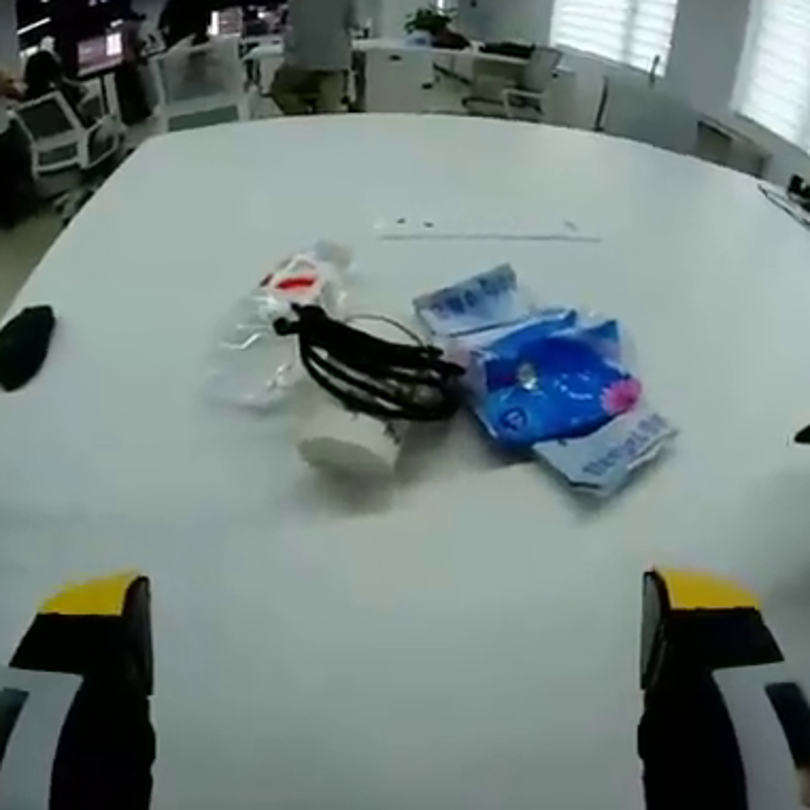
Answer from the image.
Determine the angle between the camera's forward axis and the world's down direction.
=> About 40°
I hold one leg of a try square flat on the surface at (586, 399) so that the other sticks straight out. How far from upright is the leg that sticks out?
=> About 9°
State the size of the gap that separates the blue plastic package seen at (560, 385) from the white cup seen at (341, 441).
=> About 2.1 inches
